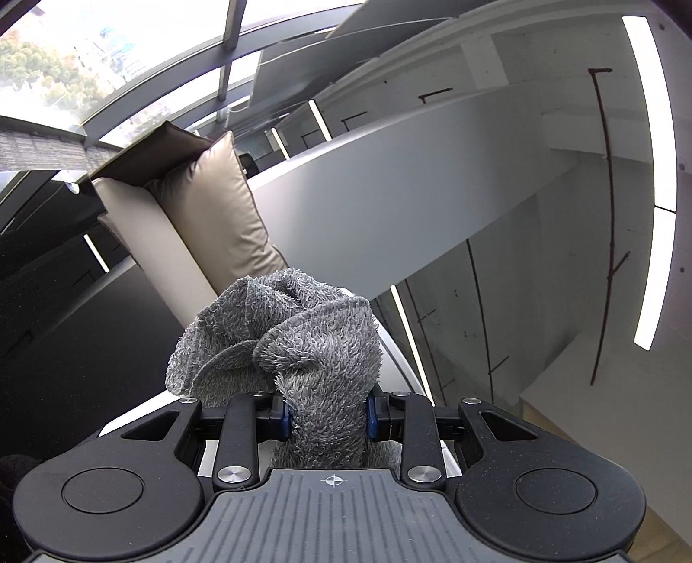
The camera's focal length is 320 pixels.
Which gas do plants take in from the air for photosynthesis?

Carbon dioxide

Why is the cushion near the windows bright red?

It isn't red; the cushion near the windows is beige.

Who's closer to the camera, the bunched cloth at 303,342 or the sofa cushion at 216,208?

The bunched cloth.

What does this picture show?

A gripper holds a bunched grey cloth in a room with a beige cushion, large windows and strip lights.

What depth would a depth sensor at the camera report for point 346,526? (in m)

About 0.05 meters.

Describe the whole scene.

The view is tilted, with a dark two-fingered gripper at the bottom pinching a fluffy grey cloth above a white surface. Behind it are a beige cushioned seat and a large pale panel, with windows at the upper left. Long white strip lights and thin dark lines show on the pale surfaces to the right.

